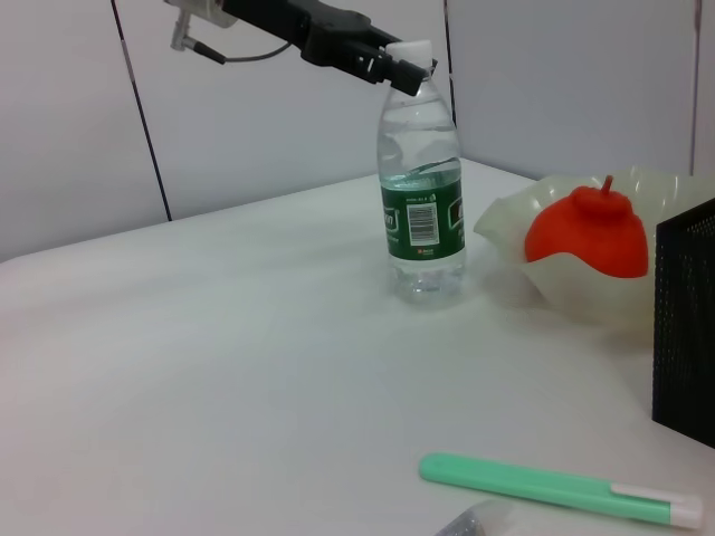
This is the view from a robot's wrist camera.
Give an estimate of the distance between the surface at <509, 356> and the surface at <231, 305>.
250 millimetres.
how far apart the surface at <12, 366> and the cap at <410, 49>
380 millimetres.
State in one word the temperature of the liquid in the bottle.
Unknown
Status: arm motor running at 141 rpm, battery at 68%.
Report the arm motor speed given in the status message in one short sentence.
The arm motor is running at 141 rpm.
Give me the direct distance from the surface at <93, 245> to the surface at <596, 87>.
579 millimetres.
the surface at <596, 87> vs the surface at <570, 261>, which is further away
The surface at <596, 87>.
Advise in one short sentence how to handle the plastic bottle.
Grip it firmly but gently around the body and keep it upright so it doesn't get crushed or tip over.
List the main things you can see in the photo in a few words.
Bottle, bowl, red fruit-like object, green stick-shaped item, black mesh container, robot gripper
